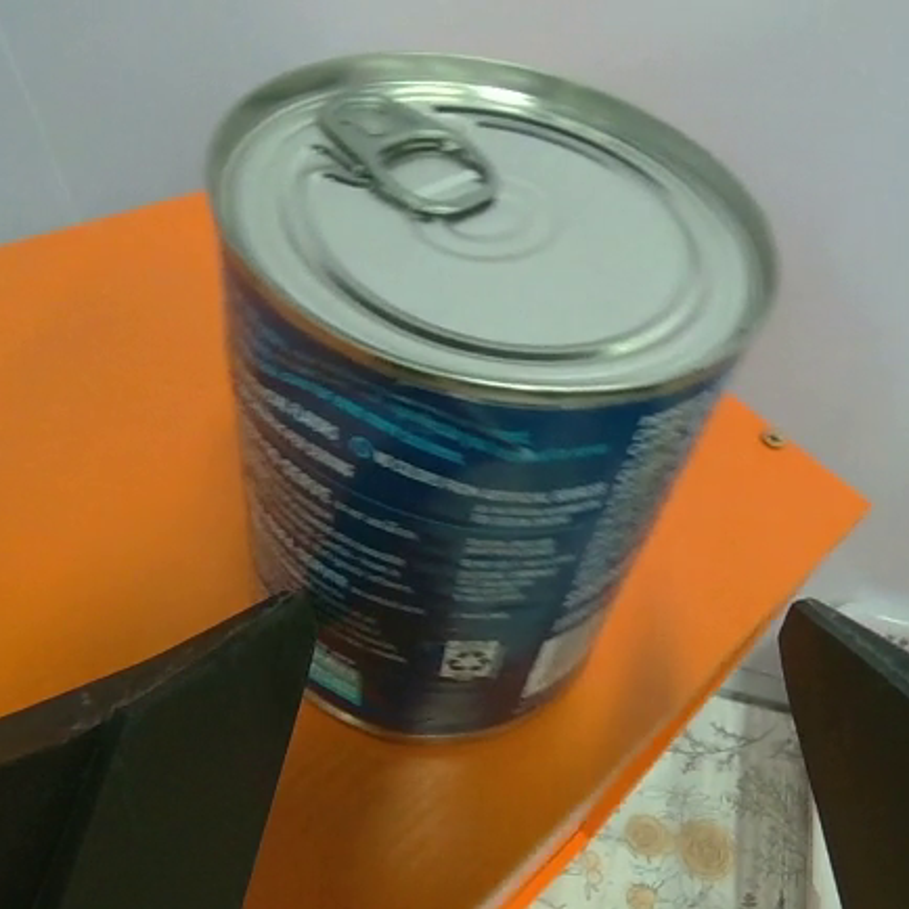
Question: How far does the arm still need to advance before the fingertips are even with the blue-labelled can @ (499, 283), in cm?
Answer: The blue-labelled can @ (499, 283): 1.4 cm.

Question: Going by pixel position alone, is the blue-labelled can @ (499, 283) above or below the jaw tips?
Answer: In the 2D image, the blue-labelled can @ (499, 283) is above the jaw tips.

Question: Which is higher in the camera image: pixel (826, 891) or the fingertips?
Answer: In the camera image, the fingertips appear higher than pixel (826, 891).

